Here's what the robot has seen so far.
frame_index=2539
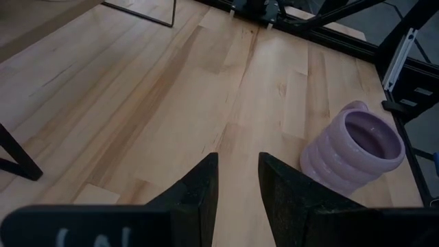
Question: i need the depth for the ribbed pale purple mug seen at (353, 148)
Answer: Close to 24.7 cm.

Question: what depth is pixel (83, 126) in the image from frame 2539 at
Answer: I'd say 29.8 cm.

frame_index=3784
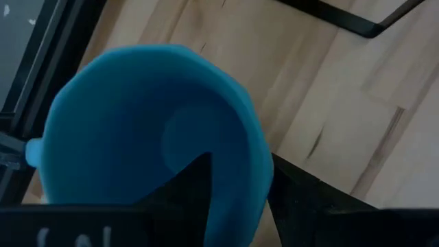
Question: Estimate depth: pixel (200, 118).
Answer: It's 14.7 cm away.

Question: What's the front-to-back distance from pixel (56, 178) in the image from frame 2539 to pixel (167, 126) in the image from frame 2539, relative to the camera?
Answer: Pixel (167, 126) in the image from frame 2539 is 7.8 cm farther back.

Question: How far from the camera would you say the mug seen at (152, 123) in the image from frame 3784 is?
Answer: The mug seen at (152, 123) in the image from frame 3784 sits about 13.6 cm away.

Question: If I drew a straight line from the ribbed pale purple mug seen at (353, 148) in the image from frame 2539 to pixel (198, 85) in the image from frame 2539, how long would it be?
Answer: I'd say 26.2 cm.

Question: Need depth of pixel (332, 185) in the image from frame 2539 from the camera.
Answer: Its depth is about 29.0 cm.

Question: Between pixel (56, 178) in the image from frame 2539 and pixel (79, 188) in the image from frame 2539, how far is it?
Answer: Close to 2.8 cm.

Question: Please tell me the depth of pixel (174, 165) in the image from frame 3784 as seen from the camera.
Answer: 15.1 cm.

